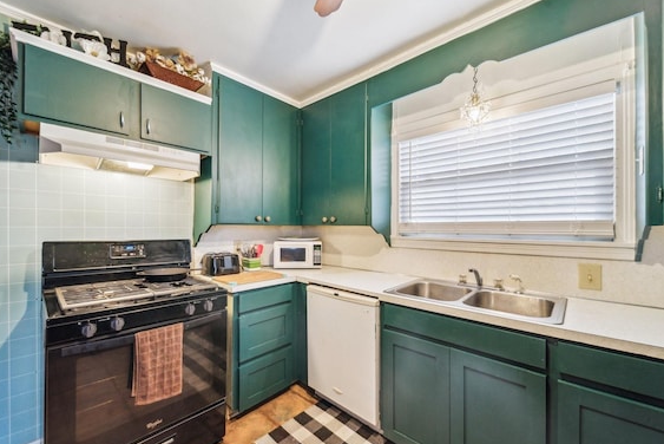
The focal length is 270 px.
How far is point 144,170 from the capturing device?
1875mm

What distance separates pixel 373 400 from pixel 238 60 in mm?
2524

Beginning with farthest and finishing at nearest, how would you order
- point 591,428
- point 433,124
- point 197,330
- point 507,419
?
point 433,124 > point 197,330 > point 507,419 > point 591,428

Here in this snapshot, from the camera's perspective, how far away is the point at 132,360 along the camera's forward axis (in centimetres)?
130

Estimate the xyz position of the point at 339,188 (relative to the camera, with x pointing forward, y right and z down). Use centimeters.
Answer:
(240, 6, -29)

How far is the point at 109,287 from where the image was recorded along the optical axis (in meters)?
1.60

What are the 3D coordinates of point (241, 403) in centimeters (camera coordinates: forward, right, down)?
(180, -61, 123)

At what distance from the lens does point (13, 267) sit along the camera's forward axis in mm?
1515

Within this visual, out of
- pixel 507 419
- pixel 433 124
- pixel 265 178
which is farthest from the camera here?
pixel 265 178

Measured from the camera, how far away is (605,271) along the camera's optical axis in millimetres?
1417

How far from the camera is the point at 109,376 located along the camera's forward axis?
4.07 ft

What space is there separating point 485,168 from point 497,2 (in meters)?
0.90

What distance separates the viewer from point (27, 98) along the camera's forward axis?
1.36m

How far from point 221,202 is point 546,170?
2.20 meters

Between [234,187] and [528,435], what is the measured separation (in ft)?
7.51

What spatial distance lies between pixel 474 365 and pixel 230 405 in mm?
1568

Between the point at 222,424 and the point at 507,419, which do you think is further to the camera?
the point at 222,424

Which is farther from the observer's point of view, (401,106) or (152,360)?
(401,106)

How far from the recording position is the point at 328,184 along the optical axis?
249 cm

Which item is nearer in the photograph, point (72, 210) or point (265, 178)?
point (72, 210)

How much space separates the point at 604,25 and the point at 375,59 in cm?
127

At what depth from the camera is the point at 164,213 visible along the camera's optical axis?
82.6 inches

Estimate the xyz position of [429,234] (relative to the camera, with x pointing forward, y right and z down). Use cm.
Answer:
(213, 76, 10)
